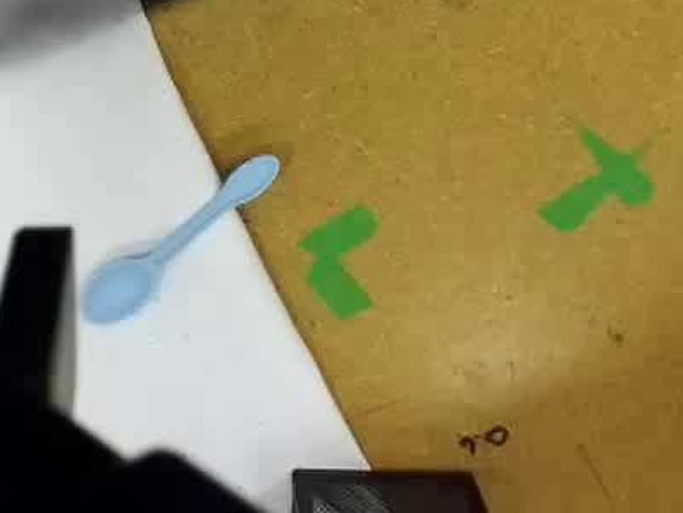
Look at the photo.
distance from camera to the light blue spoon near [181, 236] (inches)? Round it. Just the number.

28

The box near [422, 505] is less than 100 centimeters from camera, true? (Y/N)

Y

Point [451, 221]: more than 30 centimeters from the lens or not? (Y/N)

Y

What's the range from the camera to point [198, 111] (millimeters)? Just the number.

697

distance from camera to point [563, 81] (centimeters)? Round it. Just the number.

72

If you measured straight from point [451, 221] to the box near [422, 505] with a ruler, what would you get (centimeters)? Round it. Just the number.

17

